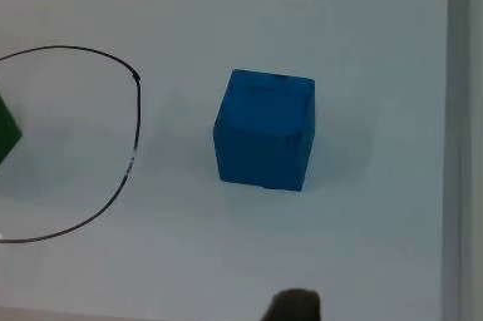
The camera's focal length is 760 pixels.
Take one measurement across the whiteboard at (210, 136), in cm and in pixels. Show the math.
Actual span ≈ 27.6 cm
Endpoints: (19, 125), (457, 152)
Span in the image = √((457 - 19)² + (152 - 125)²) = 439 px
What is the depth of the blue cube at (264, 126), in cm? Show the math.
Actual span ≈ 6.6 cm
Endpoints: (257, 185), (271, 74)
Span in the image = √((271 - 257)² + (185 - 74)²) = 112 px
Depth = focal length × actual span / span in the image = 760 × 6.6 / 112 = 44.8 cm
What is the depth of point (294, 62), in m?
0.52
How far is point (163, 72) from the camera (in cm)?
51.5
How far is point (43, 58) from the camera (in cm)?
52.4
